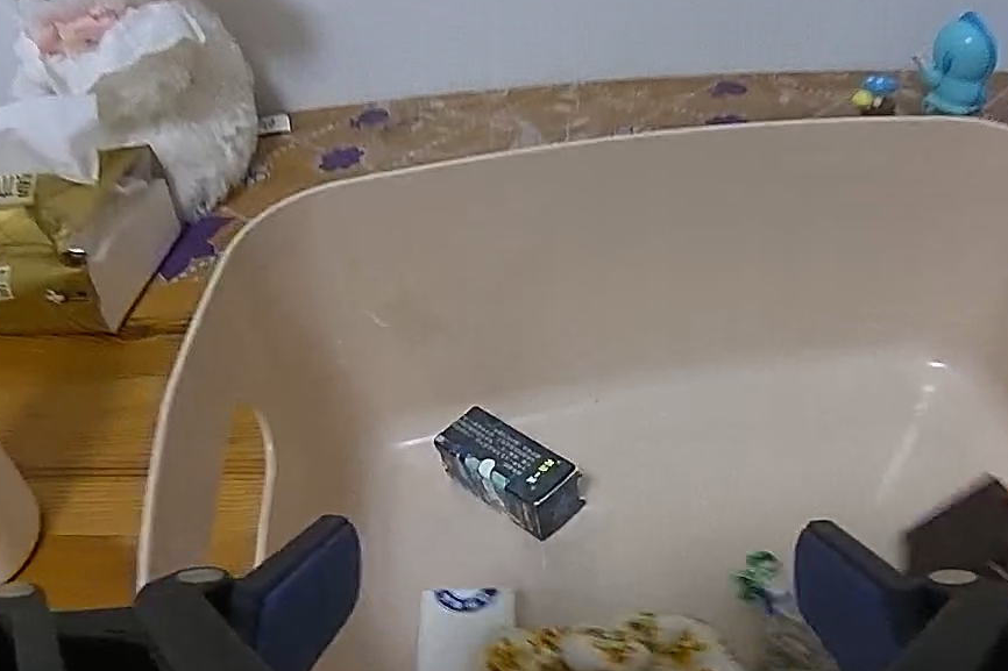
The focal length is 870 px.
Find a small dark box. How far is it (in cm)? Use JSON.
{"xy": [510, 470], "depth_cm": 30.6}
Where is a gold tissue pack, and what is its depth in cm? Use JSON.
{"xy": [30, 251], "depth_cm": 39.8}
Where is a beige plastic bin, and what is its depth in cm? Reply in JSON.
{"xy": [579, 214], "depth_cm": 30.7}
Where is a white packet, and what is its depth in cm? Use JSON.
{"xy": [459, 632], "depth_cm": 26.7}
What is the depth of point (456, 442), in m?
0.32
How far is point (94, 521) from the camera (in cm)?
32.3
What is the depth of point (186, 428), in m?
0.21
